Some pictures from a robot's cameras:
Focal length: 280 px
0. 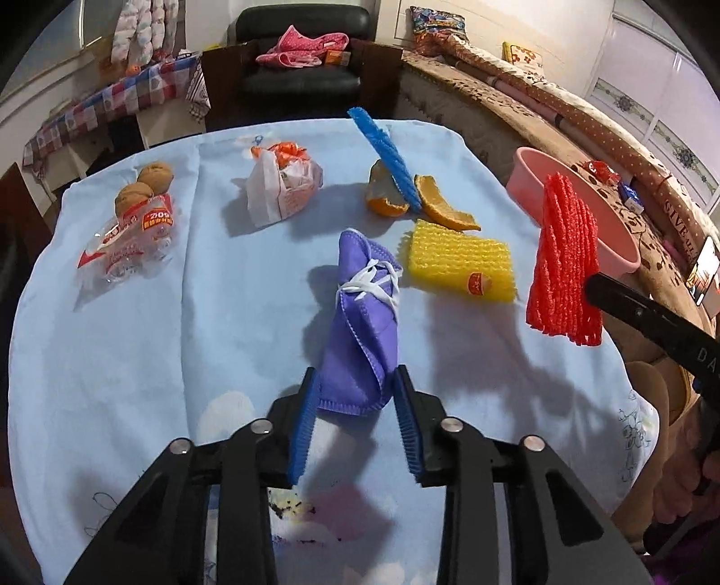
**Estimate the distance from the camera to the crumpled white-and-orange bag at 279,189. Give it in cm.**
About 16.9 centimetres

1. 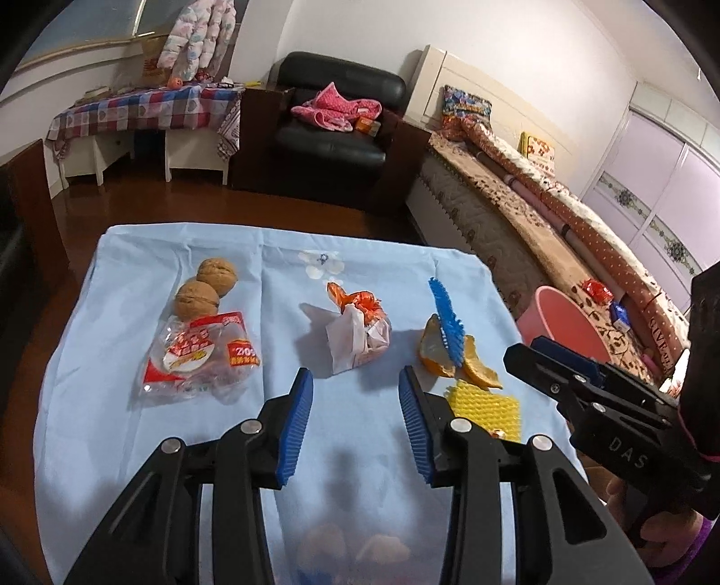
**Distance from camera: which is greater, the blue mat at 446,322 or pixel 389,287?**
Pixel 389,287

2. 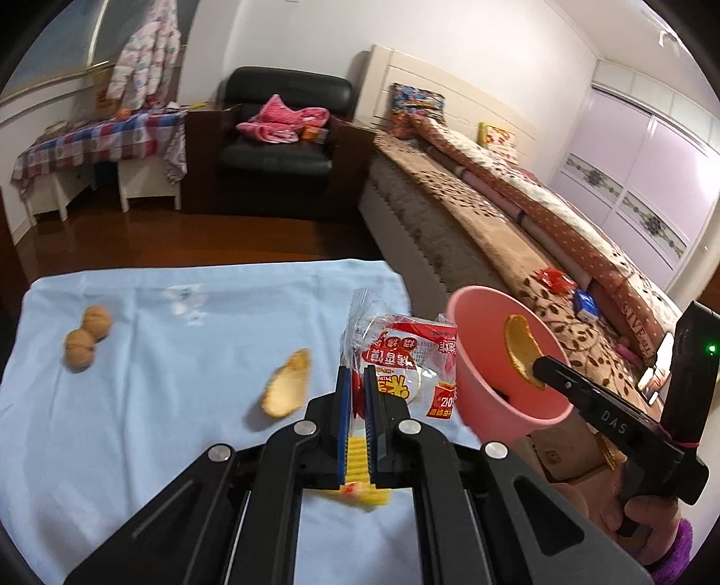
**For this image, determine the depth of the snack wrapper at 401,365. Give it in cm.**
About 13.4 centimetres

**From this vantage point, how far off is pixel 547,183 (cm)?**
About 228.0 centimetres

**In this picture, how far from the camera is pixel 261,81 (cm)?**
About 116.5 centimetres

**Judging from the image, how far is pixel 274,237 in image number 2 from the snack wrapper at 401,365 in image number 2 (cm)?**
About 120.9 centimetres

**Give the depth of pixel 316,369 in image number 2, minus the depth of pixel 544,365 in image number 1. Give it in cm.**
13.5 centimetres

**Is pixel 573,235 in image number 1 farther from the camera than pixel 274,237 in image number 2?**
No

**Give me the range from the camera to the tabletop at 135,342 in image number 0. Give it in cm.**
About 12.6 centimetres

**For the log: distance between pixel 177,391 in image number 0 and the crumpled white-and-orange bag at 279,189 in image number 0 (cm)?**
About 13.9 centimetres

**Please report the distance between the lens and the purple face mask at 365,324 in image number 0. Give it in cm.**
About 12.3 centimetres

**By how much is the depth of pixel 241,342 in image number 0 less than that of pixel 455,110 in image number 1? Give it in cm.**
124.9 centimetres

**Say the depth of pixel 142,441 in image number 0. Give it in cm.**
About 9.8 centimetres

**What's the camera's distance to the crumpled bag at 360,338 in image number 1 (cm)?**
About 20.3 centimetres

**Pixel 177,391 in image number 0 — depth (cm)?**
About 11.8 centimetres

